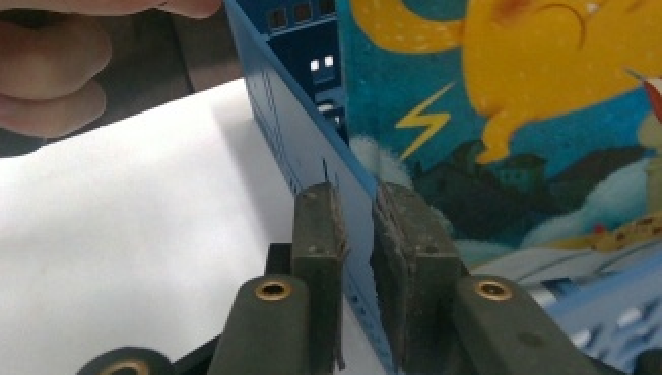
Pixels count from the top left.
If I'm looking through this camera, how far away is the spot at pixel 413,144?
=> 142 millimeters.
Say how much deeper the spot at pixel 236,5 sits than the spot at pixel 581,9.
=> 121 millimeters.
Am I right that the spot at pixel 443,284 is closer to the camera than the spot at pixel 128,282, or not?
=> Yep.
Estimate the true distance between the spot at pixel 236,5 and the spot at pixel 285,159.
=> 92 millimeters.
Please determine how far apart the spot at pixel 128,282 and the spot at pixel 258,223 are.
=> 71 millimeters.
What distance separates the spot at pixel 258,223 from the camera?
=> 237 millimeters.
